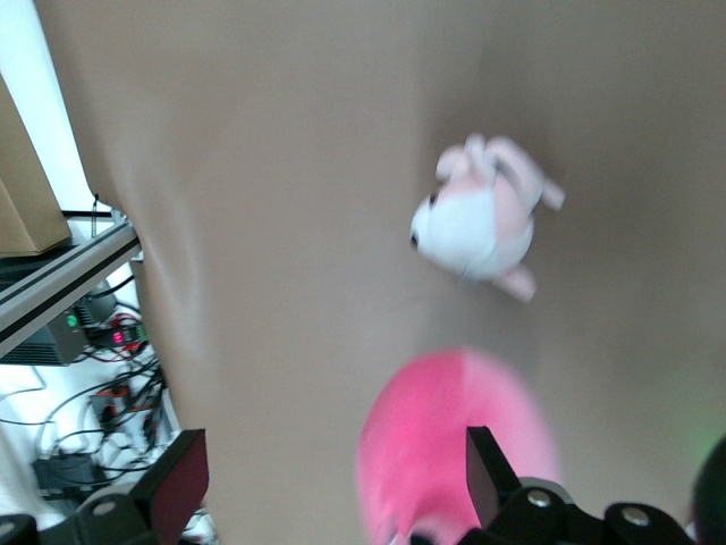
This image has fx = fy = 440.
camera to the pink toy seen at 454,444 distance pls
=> 290mm
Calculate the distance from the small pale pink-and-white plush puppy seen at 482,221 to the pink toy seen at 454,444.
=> 196mm
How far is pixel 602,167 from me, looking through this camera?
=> 511mm
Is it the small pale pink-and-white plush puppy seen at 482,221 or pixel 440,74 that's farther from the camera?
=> pixel 440,74
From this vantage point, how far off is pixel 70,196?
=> 611mm
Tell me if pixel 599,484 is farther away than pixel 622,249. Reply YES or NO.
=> YES
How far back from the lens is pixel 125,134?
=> 560mm
